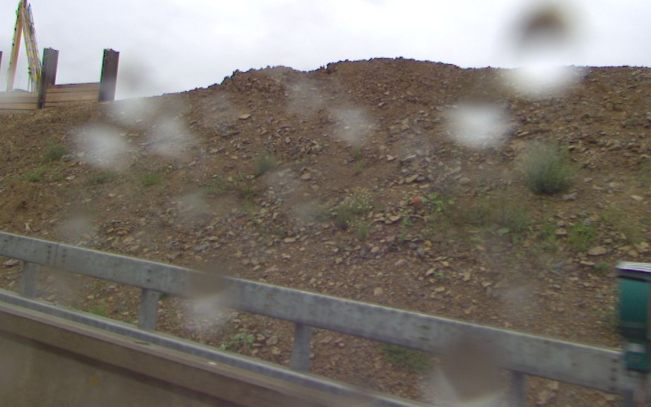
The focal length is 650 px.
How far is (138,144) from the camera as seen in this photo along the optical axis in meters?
13.8

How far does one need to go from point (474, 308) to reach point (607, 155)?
3946 millimetres

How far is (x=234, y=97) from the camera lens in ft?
48.5

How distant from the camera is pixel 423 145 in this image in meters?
10.9

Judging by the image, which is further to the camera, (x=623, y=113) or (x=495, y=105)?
(x=495, y=105)

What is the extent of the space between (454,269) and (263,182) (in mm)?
4341

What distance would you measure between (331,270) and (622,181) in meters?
4.21

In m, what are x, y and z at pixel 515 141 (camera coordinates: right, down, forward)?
(3.03, -0.94, 10.40)

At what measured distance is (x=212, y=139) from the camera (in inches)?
514

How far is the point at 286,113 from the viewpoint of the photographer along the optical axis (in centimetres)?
1350

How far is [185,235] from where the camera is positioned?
981 cm

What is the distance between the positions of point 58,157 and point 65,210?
2.99 meters

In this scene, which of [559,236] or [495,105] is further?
[495,105]

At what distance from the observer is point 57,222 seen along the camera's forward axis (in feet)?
36.3

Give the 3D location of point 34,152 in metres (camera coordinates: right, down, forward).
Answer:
(-6.45, -1.09, 14.68)

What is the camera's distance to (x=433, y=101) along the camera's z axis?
12313mm

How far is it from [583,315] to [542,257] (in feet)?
4.00

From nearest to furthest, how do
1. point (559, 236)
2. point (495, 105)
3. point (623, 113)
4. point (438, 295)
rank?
point (438, 295) < point (559, 236) < point (623, 113) < point (495, 105)

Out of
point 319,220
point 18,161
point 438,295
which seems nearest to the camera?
point 438,295

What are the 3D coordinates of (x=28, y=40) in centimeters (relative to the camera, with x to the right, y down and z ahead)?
(-2207, -1164, 4937)

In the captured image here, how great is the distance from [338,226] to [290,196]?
54.6 inches

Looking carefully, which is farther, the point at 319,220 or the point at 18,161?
the point at 18,161

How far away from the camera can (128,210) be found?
1090cm
